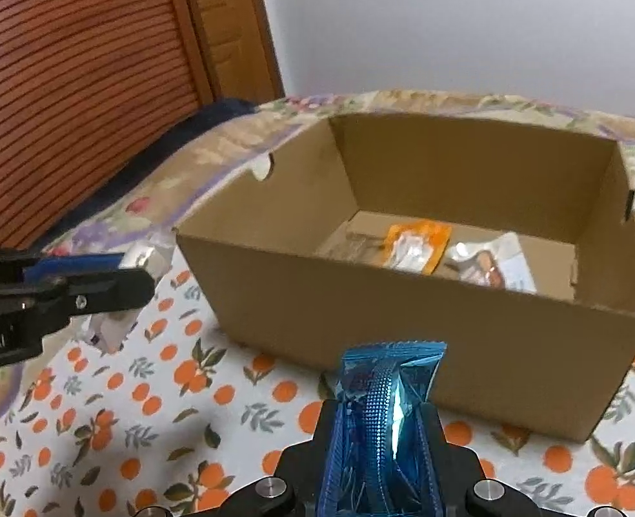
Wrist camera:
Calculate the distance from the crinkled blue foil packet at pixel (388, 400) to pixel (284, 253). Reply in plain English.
The actual distance between the crinkled blue foil packet at pixel (388, 400) and pixel (284, 253) is close to 13.1 cm.
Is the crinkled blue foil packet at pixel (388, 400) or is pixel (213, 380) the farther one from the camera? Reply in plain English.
Looking at the crinkled blue foil packet at pixel (388, 400) and pixel (213, 380), the one further back is pixel (213, 380).
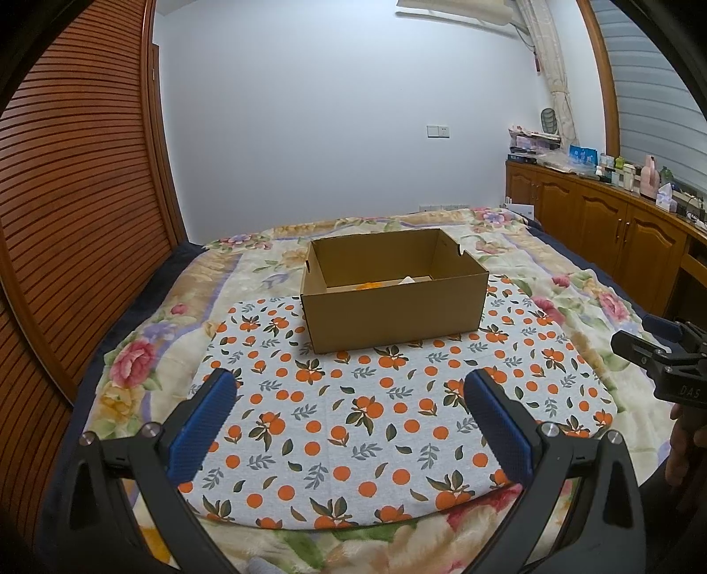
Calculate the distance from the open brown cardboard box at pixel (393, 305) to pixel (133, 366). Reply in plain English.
The actual distance between the open brown cardboard box at pixel (393, 305) and pixel (133, 366) is close to 50.3 cm.
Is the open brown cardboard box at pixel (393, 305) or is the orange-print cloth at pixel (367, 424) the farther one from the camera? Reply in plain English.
Looking at the open brown cardboard box at pixel (393, 305) and the orange-print cloth at pixel (367, 424), the one further back is the open brown cardboard box.
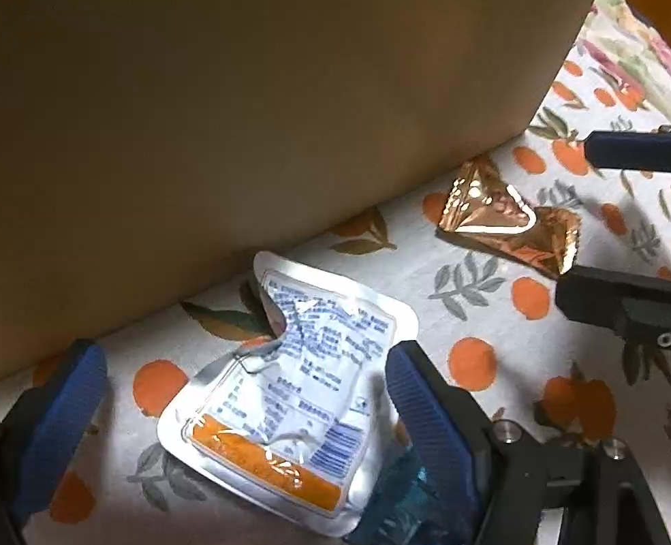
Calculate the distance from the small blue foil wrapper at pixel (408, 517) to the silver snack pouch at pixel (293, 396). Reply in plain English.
The actual distance between the small blue foil wrapper at pixel (408, 517) and the silver snack pouch at pixel (293, 396) is close to 5.3 cm.
